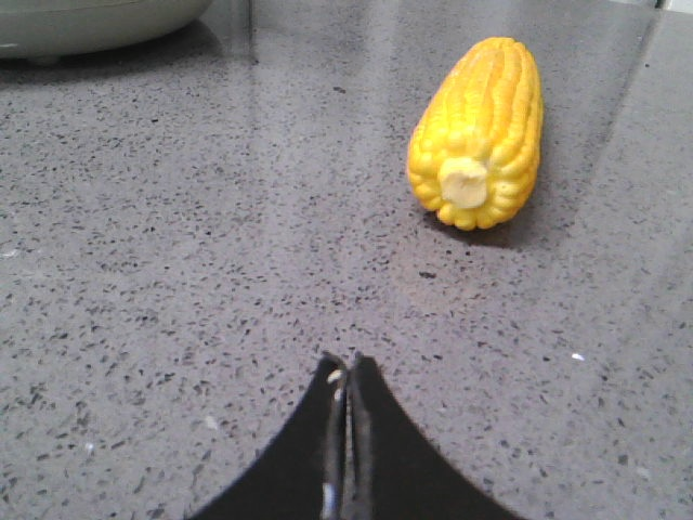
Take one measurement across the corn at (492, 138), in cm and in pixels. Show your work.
Physical span ≈ 5.4 cm
Edge pixels: (429, 102), (538, 165)
Span in the image = √((538 − 429)² + (165 − 102)²) = 126 px
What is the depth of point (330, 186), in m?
0.24
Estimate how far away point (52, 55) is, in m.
0.30
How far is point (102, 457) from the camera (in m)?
0.13
